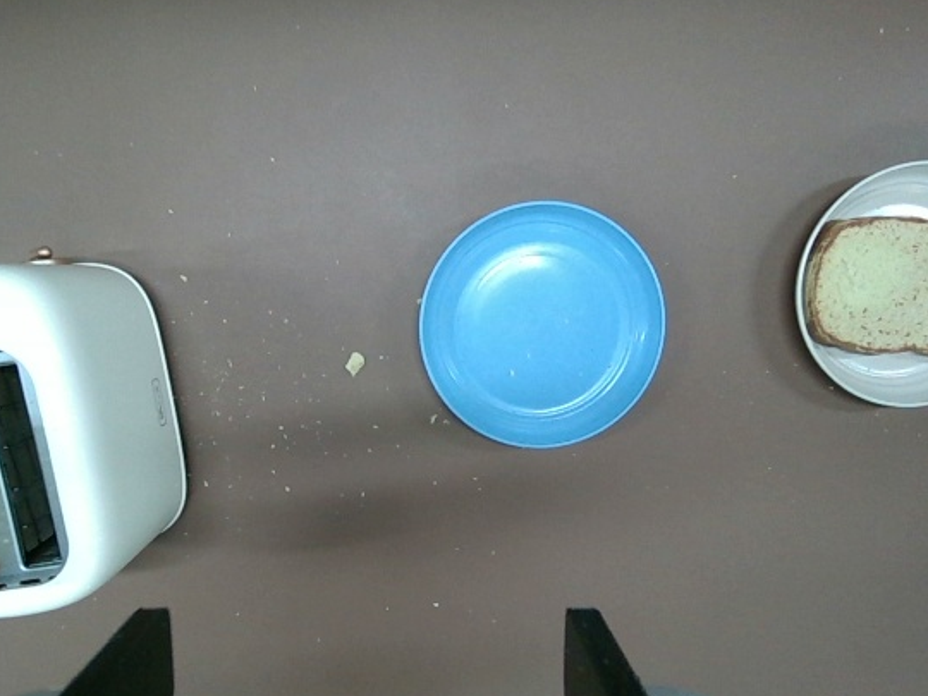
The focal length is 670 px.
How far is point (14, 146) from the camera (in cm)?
53.3
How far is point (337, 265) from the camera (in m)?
0.549
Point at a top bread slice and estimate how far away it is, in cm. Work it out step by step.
Location: (882, 272)
Edges: (880, 217), (880, 353)
Span in the image = 353 - 217 = 136 px
Actual span: about 11.0 cm
Distance from the camera = focal length * actual span / span in the image = 670 * 11.0 / 136 = 54.2 cm
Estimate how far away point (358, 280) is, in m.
0.551
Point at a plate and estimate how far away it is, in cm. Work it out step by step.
Location: (542, 318)
Edges: (542, 201), (542, 447)
Span in the image = 447 - 201 = 246 px
Actual span: about 19.9 cm
Distance from the camera = focal length * actual span / span in the image = 670 * 19.9 / 246 = 54.2 cm
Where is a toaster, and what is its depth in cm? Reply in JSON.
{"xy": [42, 346], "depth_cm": 39.6}
